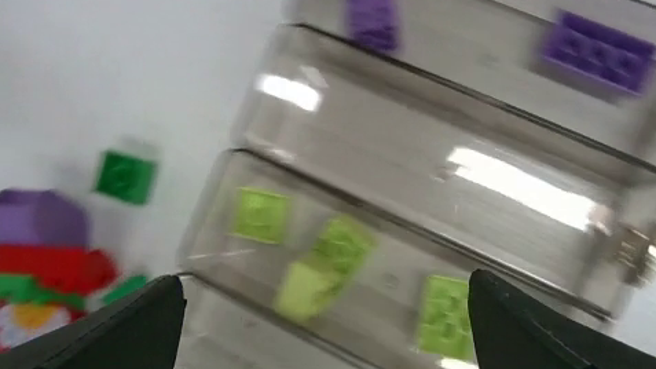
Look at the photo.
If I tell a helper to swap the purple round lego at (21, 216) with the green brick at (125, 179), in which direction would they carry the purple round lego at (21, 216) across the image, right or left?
right

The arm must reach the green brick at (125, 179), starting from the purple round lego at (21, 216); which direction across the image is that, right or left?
right

